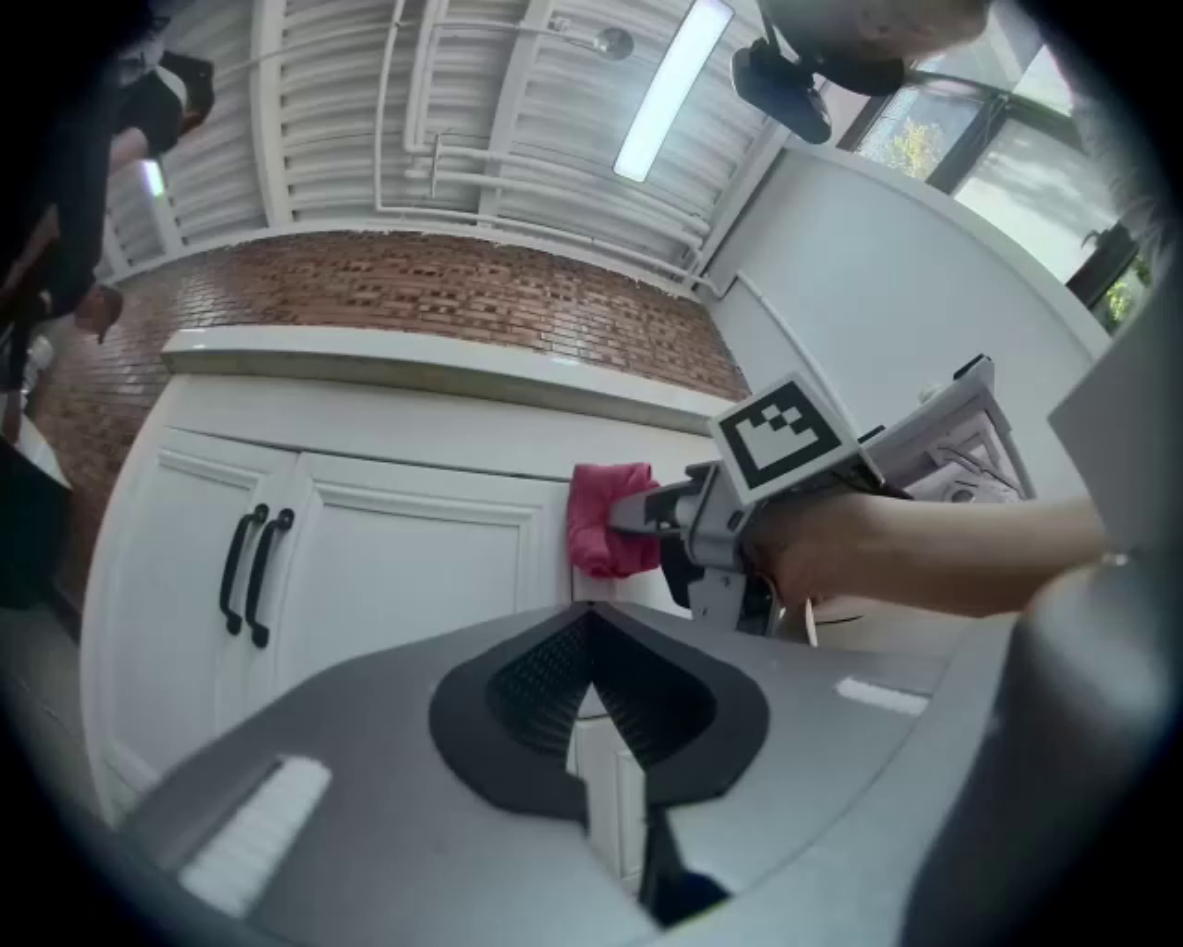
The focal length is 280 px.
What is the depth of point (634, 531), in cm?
20.5
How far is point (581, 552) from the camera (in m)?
0.231
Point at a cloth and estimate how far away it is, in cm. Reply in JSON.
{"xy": [599, 516], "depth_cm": 24.2}
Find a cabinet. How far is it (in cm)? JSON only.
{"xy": [389, 553], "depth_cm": 20.4}
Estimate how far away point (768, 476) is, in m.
0.125
